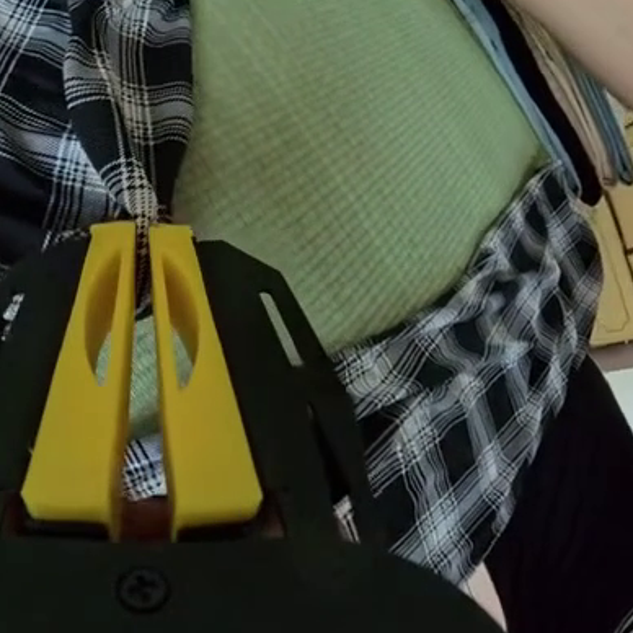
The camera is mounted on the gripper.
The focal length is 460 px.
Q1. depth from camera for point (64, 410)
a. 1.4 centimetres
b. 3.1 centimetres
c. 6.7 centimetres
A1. c

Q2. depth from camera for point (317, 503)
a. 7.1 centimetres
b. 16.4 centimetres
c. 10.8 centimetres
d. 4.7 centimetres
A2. a

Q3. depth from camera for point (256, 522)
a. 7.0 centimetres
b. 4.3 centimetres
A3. a

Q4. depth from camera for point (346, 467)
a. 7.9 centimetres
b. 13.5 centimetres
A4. a

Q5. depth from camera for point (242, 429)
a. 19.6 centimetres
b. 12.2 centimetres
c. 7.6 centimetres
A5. c

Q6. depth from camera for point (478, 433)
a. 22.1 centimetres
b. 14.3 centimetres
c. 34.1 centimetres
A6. c

